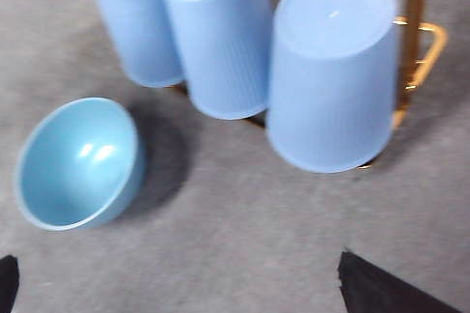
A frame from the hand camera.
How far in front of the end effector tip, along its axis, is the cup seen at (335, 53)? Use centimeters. 10.9 centimeters
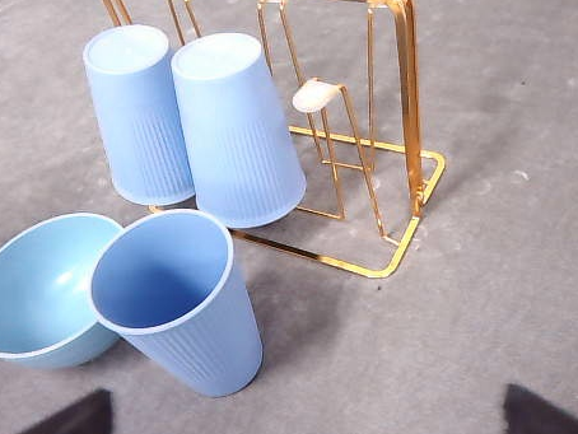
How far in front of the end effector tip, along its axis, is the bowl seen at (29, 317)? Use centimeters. 28.1 centimeters
